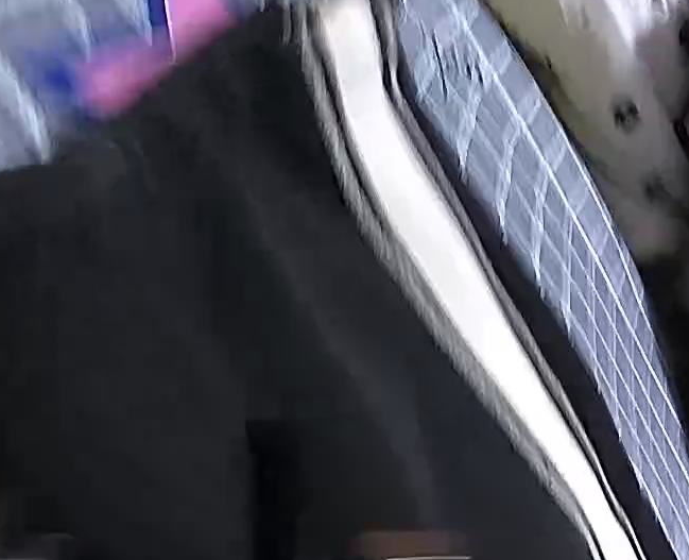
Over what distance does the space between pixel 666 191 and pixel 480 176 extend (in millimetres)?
361

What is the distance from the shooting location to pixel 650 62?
0.53 m

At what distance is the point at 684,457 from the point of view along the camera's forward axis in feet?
1.83

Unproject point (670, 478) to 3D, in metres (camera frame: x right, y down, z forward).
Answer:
(0.289, 0.169, 0.500)

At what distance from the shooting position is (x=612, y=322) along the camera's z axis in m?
0.49

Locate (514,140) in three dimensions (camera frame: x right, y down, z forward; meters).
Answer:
(0.120, -0.094, 0.438)

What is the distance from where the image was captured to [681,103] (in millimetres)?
551

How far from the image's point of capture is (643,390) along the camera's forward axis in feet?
1.67

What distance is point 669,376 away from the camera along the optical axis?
58.6 cm

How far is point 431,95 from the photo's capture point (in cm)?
34.3

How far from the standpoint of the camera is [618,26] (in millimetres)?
517

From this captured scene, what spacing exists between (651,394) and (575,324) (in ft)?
0.61

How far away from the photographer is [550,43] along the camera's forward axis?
1.810 feet

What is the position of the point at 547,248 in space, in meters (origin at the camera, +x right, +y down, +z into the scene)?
(0.130, -0.019, 0.402)
